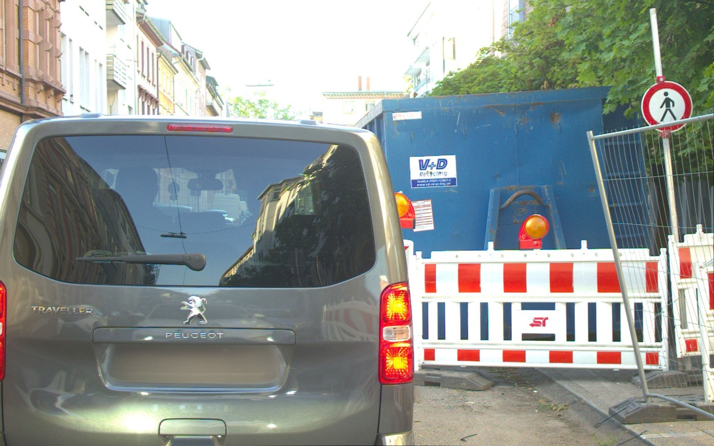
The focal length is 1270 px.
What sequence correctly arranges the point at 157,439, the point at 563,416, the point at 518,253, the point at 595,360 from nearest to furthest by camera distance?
the point at 157,439
the point at 563,416
the point at 595,360
the point at 518,253

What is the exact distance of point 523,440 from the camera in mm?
8550

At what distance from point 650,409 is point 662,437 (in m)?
0.34

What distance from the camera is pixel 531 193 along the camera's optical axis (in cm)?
1227

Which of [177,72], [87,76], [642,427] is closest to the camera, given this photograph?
[642,427]

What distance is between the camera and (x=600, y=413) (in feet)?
31.5

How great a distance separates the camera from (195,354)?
193 inches

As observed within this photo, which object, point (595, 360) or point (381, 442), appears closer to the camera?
point (381, 442)

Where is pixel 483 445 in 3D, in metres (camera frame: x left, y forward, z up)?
(-0.85, 8.40, -1.49)

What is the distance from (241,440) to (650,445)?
3.89 m

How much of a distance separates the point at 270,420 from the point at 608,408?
5194mm

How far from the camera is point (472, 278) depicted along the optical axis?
10.9 meters

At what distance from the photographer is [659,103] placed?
10.3 m

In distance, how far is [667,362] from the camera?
10.3 m

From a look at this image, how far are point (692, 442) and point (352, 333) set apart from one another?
3.84m

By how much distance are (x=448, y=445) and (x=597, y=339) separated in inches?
167

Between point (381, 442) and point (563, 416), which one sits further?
point (563, 416)

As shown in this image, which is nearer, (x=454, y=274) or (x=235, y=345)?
(x=235, y=345)

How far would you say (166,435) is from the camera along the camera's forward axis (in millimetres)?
4894

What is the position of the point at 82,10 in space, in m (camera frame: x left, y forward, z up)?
(8.89, 41.70, 6.78)

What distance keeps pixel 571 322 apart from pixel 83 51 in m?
32.4

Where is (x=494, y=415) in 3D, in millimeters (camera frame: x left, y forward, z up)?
(-1059, 9646, -1483)

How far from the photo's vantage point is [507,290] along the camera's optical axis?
1078cm
